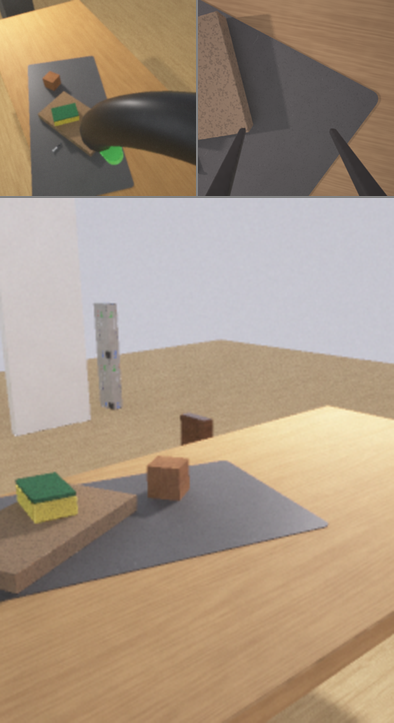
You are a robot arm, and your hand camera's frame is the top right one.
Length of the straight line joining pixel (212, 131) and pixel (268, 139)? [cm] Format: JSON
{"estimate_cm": 7}

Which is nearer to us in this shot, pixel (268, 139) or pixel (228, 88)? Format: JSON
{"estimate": "pixel (228, 88)"}

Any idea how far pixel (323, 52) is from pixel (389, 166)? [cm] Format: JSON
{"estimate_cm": 17}

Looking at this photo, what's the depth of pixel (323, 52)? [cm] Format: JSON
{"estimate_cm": 17}

